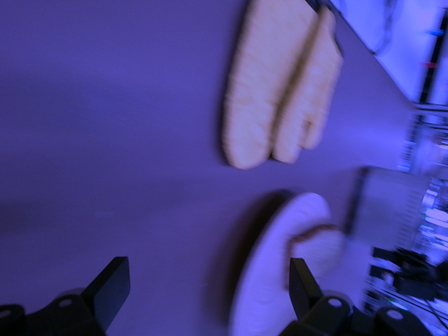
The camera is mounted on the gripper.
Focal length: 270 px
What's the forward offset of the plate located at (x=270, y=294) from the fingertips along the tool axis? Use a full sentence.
In the gripper's forward direction, the gap from the tips to the plate located at (x=270, y=294) measures 12.4 inches.
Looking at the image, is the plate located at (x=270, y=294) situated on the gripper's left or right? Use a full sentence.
With the gripper as reference, the plate located at (x=270, y=294) sits to the right.
